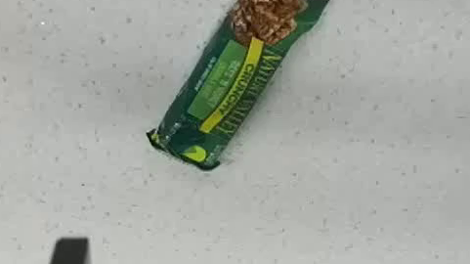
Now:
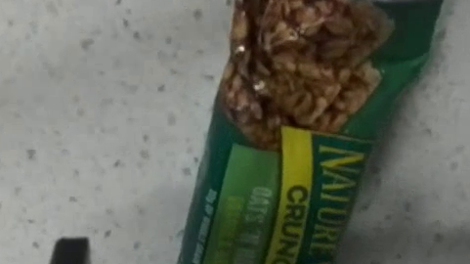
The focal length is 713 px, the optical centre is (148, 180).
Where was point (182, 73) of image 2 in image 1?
[211, 1]
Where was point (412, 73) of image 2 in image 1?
[309, 27]
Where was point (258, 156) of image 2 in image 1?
[238, 47]
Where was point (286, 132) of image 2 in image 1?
[253, 39]
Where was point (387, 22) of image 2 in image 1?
[305, 3]
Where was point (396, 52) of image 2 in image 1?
[305, 16]
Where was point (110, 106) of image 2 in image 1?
[174, 7]
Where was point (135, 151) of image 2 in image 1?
[178, 31]
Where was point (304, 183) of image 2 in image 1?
[254, 63]
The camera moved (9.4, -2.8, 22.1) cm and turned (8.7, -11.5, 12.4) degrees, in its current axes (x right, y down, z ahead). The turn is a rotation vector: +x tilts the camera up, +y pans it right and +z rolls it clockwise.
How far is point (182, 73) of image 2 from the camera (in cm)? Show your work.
In image 1: (211, 1)
Lens distortion: small
Without the rotation = (211, 1) rotated by (-8.7, 11.5, -12.4) degrees = (326, 83)
Disparity in x = 326 - 182 = 144 px
Pixels from centre = 326 - 148 = 178 px
Depth = (focal length * move right - pixels from centre * move ahead) / disparity = (713 * 9.4 - 178 * 22.1) / 144 = (6702.2 - 3933.8) / 144 = 2768.4 / 144 = 19.2 cm
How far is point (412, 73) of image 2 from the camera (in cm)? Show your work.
In image 1: (309, 27)
Lens distortion: small
Without the rotation = (309, 27) rotated by (-8.7, 11.5, -12.4) degrees = (434, 83)
Disparity in x = 434 - 412 = 22 px
Pixels from centre = 434 - 148 = 286 px
Depth = (focal length * move right - pixels from centre * move ahead) / disparity = (713 * 9.4 - 286 * 22.1) / 22 = (6702.2 - 6320.6) / 22 = 381.6 / 22 = 17.3 cm
